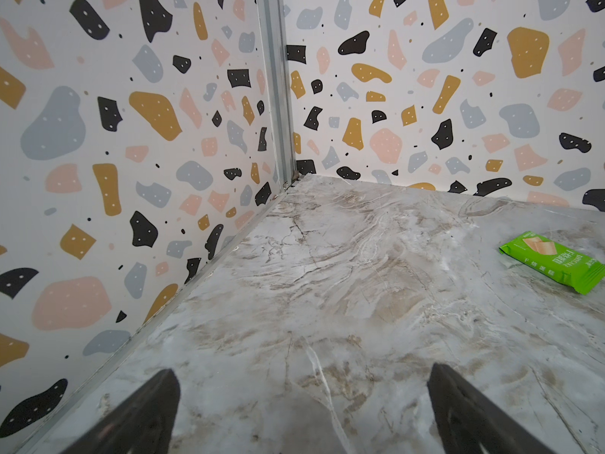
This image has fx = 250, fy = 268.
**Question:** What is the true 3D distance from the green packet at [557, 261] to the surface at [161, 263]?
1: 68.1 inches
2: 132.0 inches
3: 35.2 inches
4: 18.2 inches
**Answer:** 4

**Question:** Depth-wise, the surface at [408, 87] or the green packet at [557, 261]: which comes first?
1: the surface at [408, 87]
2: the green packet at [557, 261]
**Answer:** 2

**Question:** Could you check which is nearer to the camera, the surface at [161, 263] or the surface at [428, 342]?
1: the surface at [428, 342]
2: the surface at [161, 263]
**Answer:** 1

